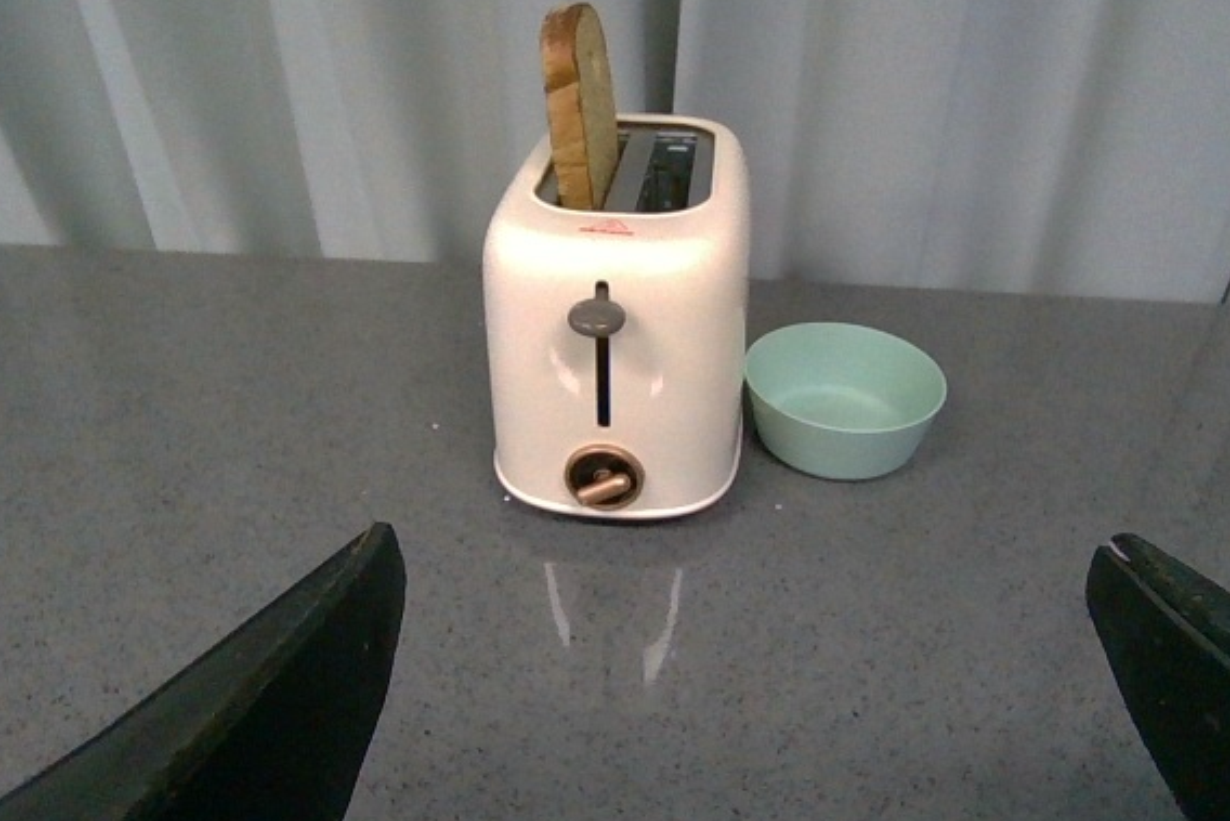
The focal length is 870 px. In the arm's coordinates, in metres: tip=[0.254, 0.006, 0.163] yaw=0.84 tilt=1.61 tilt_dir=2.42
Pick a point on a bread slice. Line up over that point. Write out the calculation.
Bread slice: pixel (579, 85)
Where the gripper would land: below the image
Error right in the image ≈ -0.050 m
Error up in the image ≈ 0.362 m
Image right, in the arm's axes = (cos(yaw), sin(yaw)) = (cos(0.84), sin(0.84)) = (0.667, 0.745)
Image up, in the arm's axes = (-sin(yaw), cos(yaw)) = (-0.745, 0.667)
Move = error right * image right + error up * image up = -0.050 * (0.667, 0.745) + 0.362 * (-0.745, 0.667) = (-0.303, 0.204) m
New position = tip + move = (0.254, 0.006) + (-0.303, 0.204) = (-0.049, 0.210) m
Length of the move = sqrt((-0.303)^2 + 0.204^2) = 0.365 m
Lined up before moving (within 0.02 m)? 0.365 >= 0.02, so no
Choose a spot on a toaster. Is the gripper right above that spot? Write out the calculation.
Toaster: pixel (611, 302)
Where the gripper would land: below the image
Error right in the image ≈ -0.028 m
Error up in the image ≈ 0.265 m
Image right, in the arm's axes = (cos(yaw), sin(yaw)) = (cos(0.84), sin(0.84)) = (0.667, 0.745)
Image up, in the arm's axes = (-sin(yaw), cos(yaw)) = (-0.745, 0.667)
Move = error right * image right + error up * image up = -0.028 * (0.667, 0.745) + 0.265 * (-0.745, 0.667) = (-0.216, 0.156) m
New position = tip + move = (0.254, 0.006) + (-0.216, 0.156) = (0.038, 0.162) m
Length of the move = sqrt((-0.216)^2 + 0.156^2) = 0.266 m
Lined up (within 0.02 m)? 0.266 >= 0.02, so no
